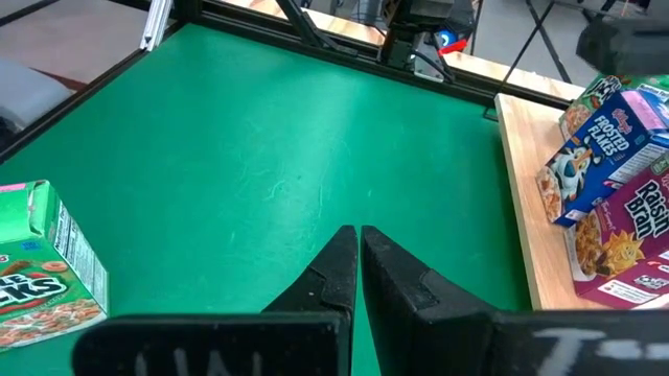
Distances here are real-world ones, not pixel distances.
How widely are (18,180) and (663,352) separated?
0.447 metres

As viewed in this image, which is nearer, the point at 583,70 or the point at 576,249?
the point at 576,249

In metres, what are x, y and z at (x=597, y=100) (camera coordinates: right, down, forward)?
(0.327, -0.106, 0.413)

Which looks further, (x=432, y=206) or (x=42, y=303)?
(x=432, y=206)

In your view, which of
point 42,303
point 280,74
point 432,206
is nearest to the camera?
point 42,303

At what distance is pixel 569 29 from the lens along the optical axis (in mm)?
3278

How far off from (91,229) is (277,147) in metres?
0.207

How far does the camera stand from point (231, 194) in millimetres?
358

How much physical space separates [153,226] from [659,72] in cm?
38.0

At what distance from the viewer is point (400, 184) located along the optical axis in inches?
16.18

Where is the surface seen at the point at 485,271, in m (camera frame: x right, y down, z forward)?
(0.158, 0.086, 0.348)

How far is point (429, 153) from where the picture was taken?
45.9 cm

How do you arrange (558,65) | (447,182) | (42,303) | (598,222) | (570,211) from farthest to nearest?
(558,65) → (447,182) → (570,211) → (598,222) → (42,303)

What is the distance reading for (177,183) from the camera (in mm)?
356

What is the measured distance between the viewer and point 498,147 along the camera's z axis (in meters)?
0.492

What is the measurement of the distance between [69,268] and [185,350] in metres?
0.221

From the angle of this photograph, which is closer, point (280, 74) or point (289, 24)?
point (280, 74)

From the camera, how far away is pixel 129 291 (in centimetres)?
27.6

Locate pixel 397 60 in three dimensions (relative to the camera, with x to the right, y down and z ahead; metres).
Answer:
(0.108, -0.207, 0.552)

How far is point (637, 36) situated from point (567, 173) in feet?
0.644

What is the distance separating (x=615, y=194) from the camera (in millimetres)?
289

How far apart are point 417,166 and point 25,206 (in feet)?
1.240

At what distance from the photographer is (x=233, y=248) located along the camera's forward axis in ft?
1.042
